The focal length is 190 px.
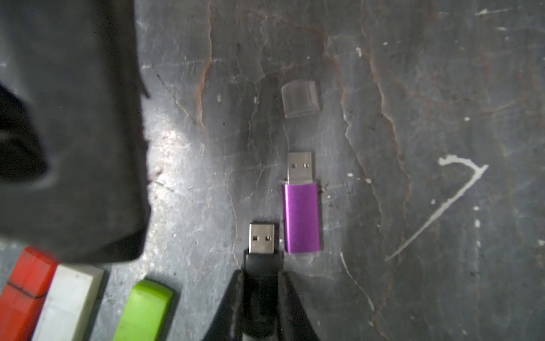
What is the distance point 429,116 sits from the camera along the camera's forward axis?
0.10 metres

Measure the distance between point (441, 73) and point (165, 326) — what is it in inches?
7.36

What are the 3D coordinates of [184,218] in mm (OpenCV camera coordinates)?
(-40, 23, 97)

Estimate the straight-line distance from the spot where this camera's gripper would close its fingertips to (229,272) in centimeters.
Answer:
1.8

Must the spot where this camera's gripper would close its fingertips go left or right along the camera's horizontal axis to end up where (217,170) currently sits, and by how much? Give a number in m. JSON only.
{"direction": "left", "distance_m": 0.023}

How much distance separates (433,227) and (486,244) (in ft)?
0.09

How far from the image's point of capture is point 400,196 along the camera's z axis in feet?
0.32

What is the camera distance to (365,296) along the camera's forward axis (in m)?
0.10

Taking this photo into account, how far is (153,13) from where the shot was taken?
98 millimetres

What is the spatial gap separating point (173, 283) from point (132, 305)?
1.8 centimetres

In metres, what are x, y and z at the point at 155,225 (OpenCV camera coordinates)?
(-0.054, 0.026, 0.097)

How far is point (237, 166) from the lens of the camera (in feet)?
0.32

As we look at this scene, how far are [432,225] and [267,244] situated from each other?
86 mm

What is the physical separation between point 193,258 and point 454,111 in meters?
0.15

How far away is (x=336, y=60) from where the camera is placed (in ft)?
0.33

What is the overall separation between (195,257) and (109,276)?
4.4 cm

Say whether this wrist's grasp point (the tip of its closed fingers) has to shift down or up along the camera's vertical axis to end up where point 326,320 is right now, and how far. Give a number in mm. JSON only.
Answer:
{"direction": "down", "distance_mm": 21}

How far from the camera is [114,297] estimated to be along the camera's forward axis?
9.7 cm

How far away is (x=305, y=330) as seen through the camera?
6.4 centimetres

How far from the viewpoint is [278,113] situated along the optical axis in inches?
3.86

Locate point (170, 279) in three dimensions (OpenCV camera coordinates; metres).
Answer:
(-0.047, 0.051, 0.097)

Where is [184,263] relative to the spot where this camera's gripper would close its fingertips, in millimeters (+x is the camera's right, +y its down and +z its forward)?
(-40, -7, 2)
